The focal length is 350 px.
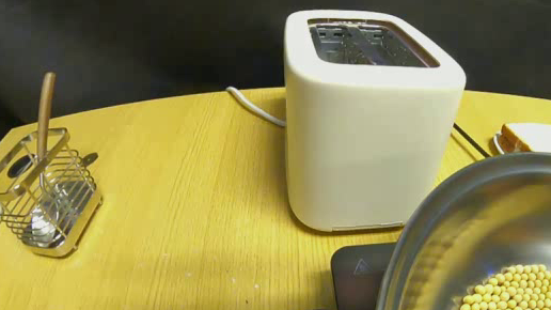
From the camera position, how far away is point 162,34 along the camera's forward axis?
568mm

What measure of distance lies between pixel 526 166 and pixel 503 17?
58.2cm

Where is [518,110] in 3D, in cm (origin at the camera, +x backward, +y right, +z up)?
(-45.2, 38.3, 10.3)

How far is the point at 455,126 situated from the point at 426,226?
0.306 metres

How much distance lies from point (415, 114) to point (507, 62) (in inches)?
24.28

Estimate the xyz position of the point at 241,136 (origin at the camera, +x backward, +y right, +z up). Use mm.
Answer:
(-439, -44, 28)

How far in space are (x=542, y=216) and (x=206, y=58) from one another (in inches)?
23.01

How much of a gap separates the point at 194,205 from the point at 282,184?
9.3cm

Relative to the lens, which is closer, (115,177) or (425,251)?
(425,251)

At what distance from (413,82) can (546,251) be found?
16.5cm

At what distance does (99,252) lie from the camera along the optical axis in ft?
0.958

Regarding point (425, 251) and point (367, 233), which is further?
point (367, 233)

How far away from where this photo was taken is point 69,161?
1.006 ft

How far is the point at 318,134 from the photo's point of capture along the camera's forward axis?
21.6 cm

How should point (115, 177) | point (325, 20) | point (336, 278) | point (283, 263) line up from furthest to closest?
point (115, 177)
point (325, 20)
point (283, 263)
point (336, 278)

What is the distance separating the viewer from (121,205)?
34.7 centimetres

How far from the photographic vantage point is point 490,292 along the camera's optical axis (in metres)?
0.165

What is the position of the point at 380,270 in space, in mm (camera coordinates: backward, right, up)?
(-188, 63, -79)

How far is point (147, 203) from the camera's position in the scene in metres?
0.344

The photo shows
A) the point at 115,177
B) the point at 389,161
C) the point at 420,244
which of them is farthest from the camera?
the point at 115,177

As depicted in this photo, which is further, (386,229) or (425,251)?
(386,229)

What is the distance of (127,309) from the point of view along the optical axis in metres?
0.237

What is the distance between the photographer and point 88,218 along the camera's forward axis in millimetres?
321
